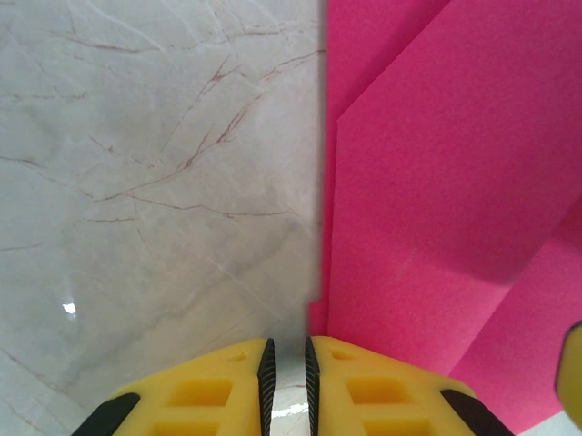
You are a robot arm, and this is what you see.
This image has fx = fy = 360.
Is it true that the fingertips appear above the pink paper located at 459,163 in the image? no
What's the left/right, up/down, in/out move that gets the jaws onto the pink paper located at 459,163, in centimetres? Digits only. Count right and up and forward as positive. [4.2, 4.7, 1.6]
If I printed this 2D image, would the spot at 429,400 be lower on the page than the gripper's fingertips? yes
